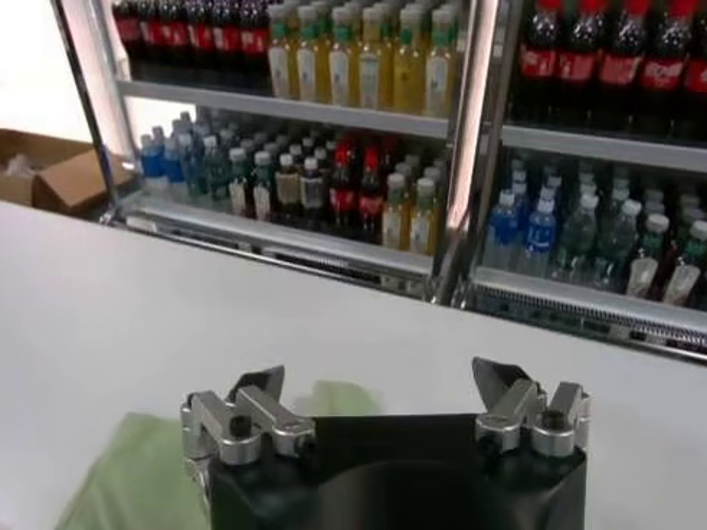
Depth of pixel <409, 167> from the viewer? 1154 millimetres.
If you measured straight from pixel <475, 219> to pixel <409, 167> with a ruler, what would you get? 215 millimetres.
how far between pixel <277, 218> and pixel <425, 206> 411 millimetres.
